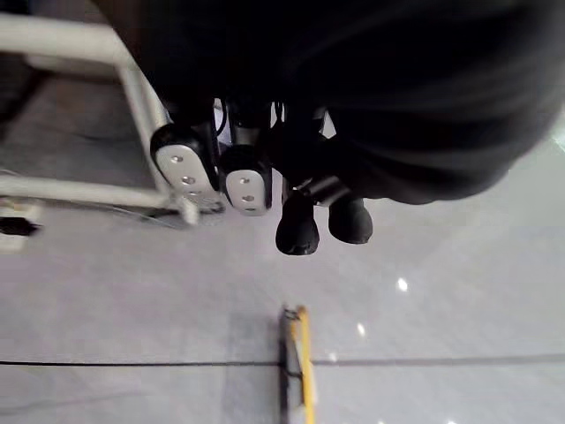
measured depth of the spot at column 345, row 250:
80.9 cm.
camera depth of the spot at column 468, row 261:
86.9 cm.
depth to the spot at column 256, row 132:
9.1 cm.
